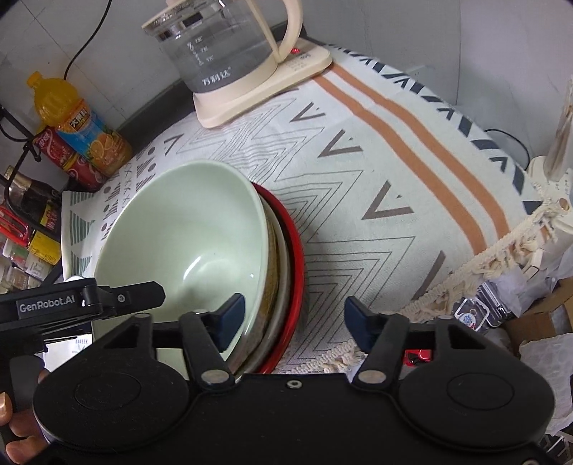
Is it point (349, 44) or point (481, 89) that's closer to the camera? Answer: Point (349, 44) sits closer.
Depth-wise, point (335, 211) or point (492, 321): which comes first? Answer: That's point (335, 211).
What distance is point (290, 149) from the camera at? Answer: 28.0 centimeters.
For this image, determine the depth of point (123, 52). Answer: I'd say 31.8 centimeters.
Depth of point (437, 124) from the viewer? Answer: Approximately 23.1 centimeters.
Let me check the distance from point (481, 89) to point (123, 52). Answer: Roughly 99.8 centimeters in a straight line.
